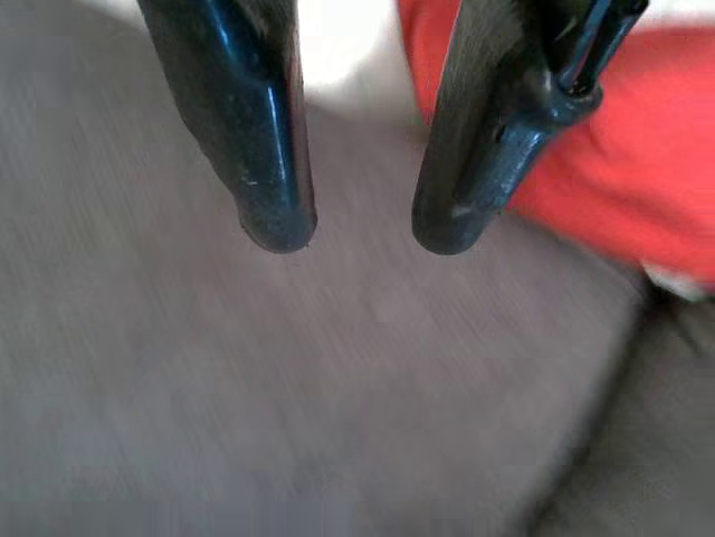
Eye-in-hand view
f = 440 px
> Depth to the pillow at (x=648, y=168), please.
Around 18.0 cm
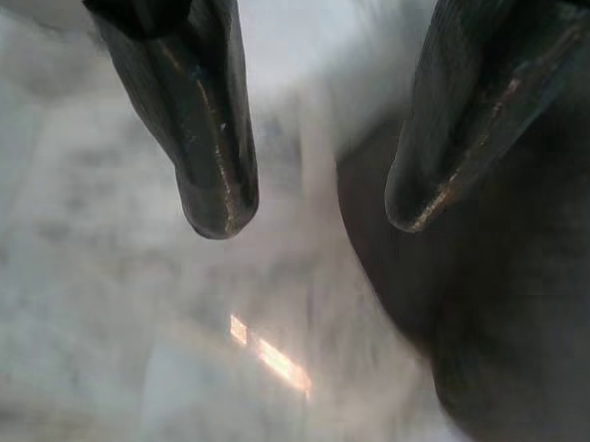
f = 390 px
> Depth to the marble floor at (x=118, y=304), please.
Around 77.4 cm
